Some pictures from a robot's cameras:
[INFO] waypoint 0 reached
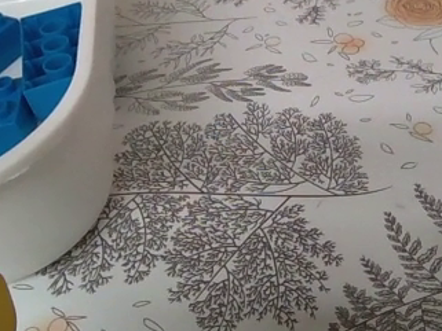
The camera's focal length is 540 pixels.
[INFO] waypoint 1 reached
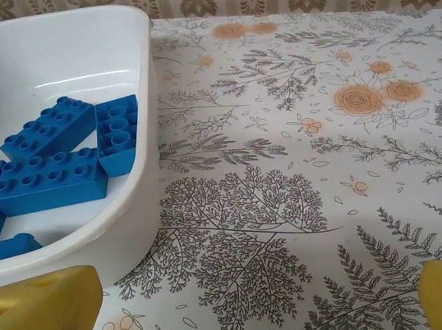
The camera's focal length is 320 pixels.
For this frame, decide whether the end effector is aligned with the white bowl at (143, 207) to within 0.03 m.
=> no
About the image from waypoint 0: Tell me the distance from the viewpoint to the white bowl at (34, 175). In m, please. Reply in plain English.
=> From the lens, the white bowl at (34, 175) is about 0.157 m away.
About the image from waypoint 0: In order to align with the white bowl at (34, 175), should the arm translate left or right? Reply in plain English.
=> To reach the white bowl at (34, 175), the hand has to go left.
